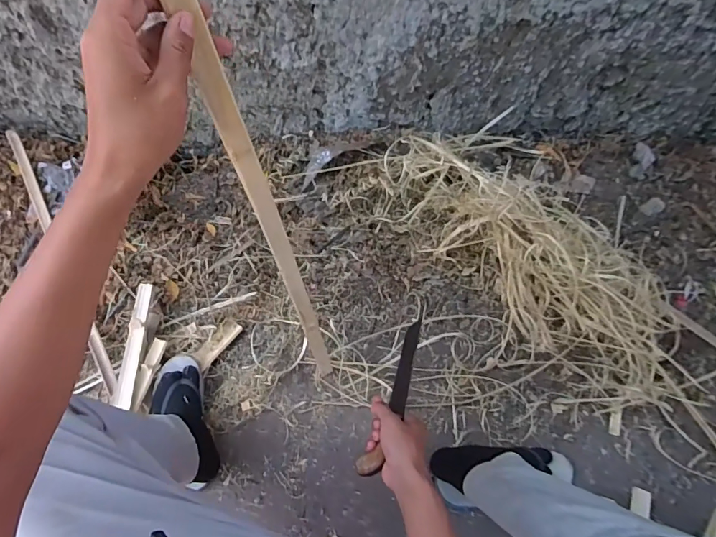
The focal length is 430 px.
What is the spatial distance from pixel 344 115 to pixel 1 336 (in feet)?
2.809

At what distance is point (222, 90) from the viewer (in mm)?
357

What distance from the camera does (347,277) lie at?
943mm

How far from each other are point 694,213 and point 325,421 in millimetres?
947

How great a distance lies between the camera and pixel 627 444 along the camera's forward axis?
898 millimetres

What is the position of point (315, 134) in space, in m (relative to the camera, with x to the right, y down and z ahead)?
(-0.107, -0.314, 1.047)

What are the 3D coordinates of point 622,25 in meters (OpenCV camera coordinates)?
(0.471, -0.435, 0.865)

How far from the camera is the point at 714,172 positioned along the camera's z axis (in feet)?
3.564

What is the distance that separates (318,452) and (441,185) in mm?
594

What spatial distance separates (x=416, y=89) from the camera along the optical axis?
956 millimetres

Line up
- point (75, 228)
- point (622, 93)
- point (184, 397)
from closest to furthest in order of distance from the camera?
point (75, 228) → point (184, 397) → point (622, 93)

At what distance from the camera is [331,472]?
32.44 inches

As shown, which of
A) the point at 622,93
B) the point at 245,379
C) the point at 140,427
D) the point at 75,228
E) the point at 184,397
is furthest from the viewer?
the point at 622,93

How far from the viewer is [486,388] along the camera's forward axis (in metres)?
0.912

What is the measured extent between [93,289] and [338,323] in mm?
655

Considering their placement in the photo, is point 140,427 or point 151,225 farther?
point 151,225

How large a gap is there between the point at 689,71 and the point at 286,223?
0.867 metres

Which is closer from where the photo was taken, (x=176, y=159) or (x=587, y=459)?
(x=587, y=459)

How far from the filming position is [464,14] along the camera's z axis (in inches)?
31.95

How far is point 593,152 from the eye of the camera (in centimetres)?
106.8

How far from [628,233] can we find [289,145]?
0.784 meters

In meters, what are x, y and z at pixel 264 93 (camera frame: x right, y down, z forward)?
(-0.207, -0.375, 0.945)
